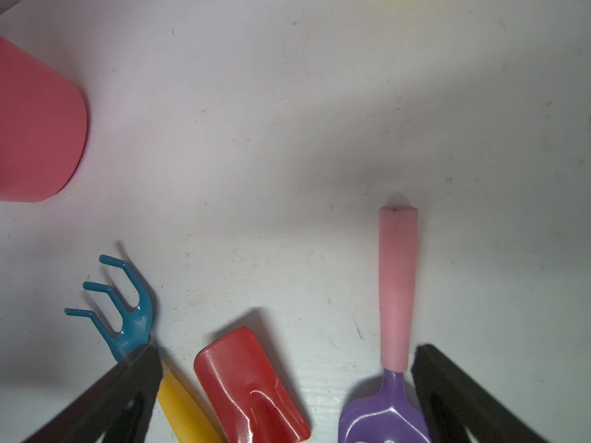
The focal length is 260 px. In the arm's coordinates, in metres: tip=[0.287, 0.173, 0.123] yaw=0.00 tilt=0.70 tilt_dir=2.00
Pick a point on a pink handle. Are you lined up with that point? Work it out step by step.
Pink handle: at (398, 218)
Where the gripper would land if it went straight down: (337, 302)
Offset right in the image ≈ 0.046 m
Offset up in the image ≈ 0.057 m
Image right, in the arm's axes = (cos(yaw), sin(yaw)) = (cos(0.00), sin(0.00)) = (1.000, 0.000)
Image up, in the arm's axes = (-sin(yaw), cos(yaw)) = (0.000, 1.000)
Move = offset right * image right + offset up * image up = 0.046 * (1.000, 0.000) + 0.057 * (0.000, 1.000) = (0.046, 0.057) m
Target = tip + move = (0.287, 0.173) + (0.046, 0.057) = (0.333, 0.230) m
Distance to move = sqrt(0.046^2 + 0.057^2) = 0.073 m
Lined up (within 0.02 m)? 0.073 >= 0.02, so no
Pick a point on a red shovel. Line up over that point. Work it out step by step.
Red shovel: at (256, 410)
Where the gripper would land if it went straight down: (337, 302)
Offset right in the image ≈ -0.065 m
Offset up in the image ≈ -0.081 m
Image right, in the arm's axes = (cos(yaw), sin(yaw)) = (cos(0.00), sin(0.00)) = (1.000, 0.000)
Image up, in the arm's axes = (-sin(yaw), cos(yaw)) = (0.000, 1.000)
Move = offset right * image right + offset up * image up = -0.065 * (1.000, 0.000) + (-0.081) * (0.000, 1.000) = (-0.065, -0.081) m
Target = tip + move = (0.287, 0.173) + (-0.065, -0.081) = (0.222, 0.092) m
Distance to move = sqrt((-0.065)^2 + (-0.081)^2) = 0.104 m
Lined up to begin with (within 0.02 m)? 0.104 >= 0.02, so no
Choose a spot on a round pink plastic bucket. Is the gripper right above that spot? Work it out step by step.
Round pink plastic bucket: at (0, 113)
Where the gripper would land if it went straight down: (337, 302)
Offset right in the image ≈ -0.289 m
Offset up in the image ≈ 0.150 m
Image right, in the arm's axes = (cos(yaw), sin(yaw)) = (cos(0.00), sin(0.00)) = (1.000, 0.000)
Image up, in the arm's axes = (-sin(yaw), cos(yaw)) = (0.000, 1.000)
Move = offset right * image right + offset up * image up = -0.289 * (1.000, 0.000) + 0.150 * (0.000, 1.000) = (-0.289, 0.150) m
Target = tip + move = (0.287, 0.173) + (-0.289, 0.150) = (-0.002, 0.323) m
Distance to move = sqrt((-0.289)^2 + 0.150^2) = 0.326 m
Lined up (within 0.02 m)? 0.326 >= 0.02, so no
